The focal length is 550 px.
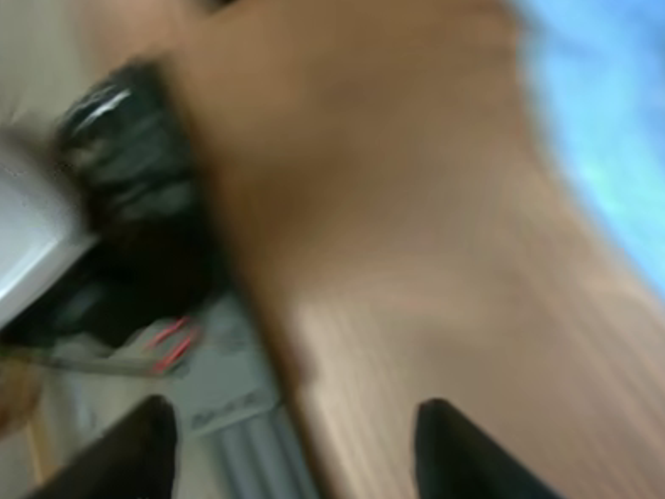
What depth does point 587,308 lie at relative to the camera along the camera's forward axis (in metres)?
0.29

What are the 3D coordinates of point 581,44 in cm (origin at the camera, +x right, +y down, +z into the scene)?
(12.9, -10.6, 28.9)

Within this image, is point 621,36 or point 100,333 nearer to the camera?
point 100,333

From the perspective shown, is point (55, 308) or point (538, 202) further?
point (538, 202)

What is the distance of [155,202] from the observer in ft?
1.03

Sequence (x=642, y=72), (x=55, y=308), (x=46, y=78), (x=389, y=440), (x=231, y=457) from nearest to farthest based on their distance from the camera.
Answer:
(x=55, y=308) → (x=642, y=72) → (x=389, y=440) → (x=231, y=457) → (x=46, y=78)

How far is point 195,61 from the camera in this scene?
0.37 m

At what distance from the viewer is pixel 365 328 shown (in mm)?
327

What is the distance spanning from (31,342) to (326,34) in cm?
24.1

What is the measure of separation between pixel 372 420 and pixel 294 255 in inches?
4.21

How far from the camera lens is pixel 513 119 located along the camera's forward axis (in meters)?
0.30

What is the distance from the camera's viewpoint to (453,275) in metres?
0.31

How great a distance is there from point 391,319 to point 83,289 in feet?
0.55

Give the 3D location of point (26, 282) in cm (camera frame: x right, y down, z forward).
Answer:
(-12.0, 1.3, 20.8)

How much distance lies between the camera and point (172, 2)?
379 mm

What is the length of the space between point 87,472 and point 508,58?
0.30m

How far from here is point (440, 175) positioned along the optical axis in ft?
1.03

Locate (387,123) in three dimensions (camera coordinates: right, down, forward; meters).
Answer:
(0.032, -0.075, 0.324)

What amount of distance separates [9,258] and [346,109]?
0.681 ft

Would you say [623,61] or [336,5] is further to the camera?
[336,5]

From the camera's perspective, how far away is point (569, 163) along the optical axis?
0.29 m

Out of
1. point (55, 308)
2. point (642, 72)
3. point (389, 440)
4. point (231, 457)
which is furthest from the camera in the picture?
point (231, 457)

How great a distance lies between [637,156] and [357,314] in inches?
6.60
